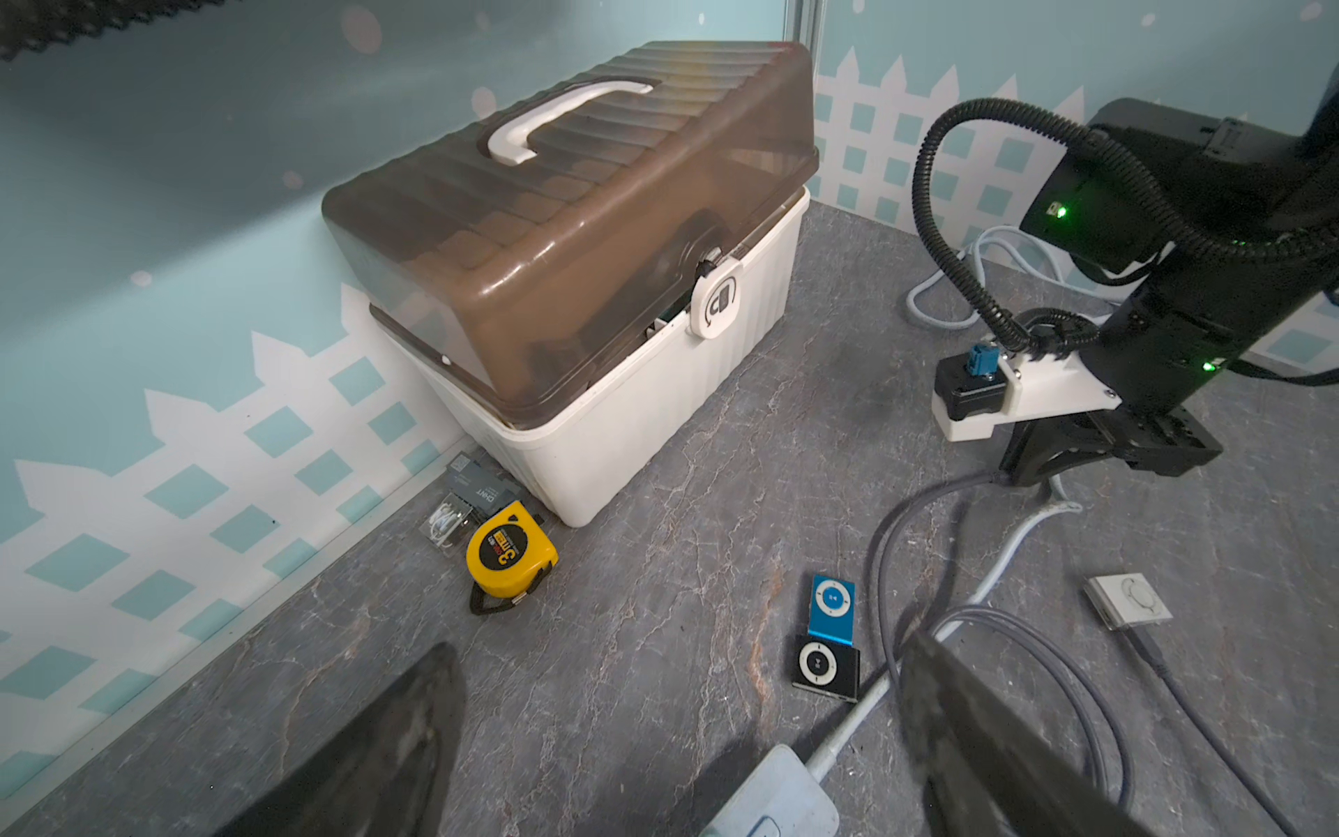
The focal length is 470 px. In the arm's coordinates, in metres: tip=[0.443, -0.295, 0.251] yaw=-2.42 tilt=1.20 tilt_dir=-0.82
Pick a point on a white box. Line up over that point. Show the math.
White box: pixel (579, 457)
Spot straight below the gripper: (708, 789)
Offset right in the picture ~ -0.075 m
Offset up in the picture ~ 0.157 m
Picture right, in the arm's axes = (cos(yaw), sin(yaw)) = (cos(-2.42), sin(-2.42)) = (-0.751, -0.661)
Picture up, in the arm's axes = (-sin(yaw), cos(yaw)) = (0.661, -0.751)
Move = offset right * picture right + offset up * picture up = -0.075 * (-0.751, -0.661) + 0.157 * (0.661, -0.751) = (0.160, -0.068) m
Target = tip + move = (0.443, -0.295) + (0.160, -0.068) = (0.603, -0.363) m
Length of the move = sqrt(0.160**2 + (-0.068)**2) = 0.174 m
Lined up before the move (within 0.02 m)? 0.174 >= 0.02, so no
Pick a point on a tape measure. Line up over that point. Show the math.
Tape measure: pixel (513, 556)
Spot straight below the gripper: (708, 789)
Offset right in the picture ~ -0.134 m
Offset up in the picture ~ 0.125 m
Picture right, in the arm's axes = (cos(yaw), sin(yaw)) = (cos(-2.42), sin(-2.42)) = (-0.751, -0.661)
Picture up, in the arm's axes = (-sin(yaw), cos(yaw)) = (0.661, -0.751)
Move = offset right * picture right + offset up * picture up = -0.134 * (-0.751, -0.661) + 0.125 * (0.661, -0.751) = (0.183, -0.005) m
Target = tip + move = (0.443, -0.295) + (0.183, -0.005) = (0.626, -0.300) m
Length of the move = sqrt(0.183**2 + (-0.005)**2) = 0.183 m
Lined up before the move (within 0.02 m)? 0.183 >= 0.02, so no
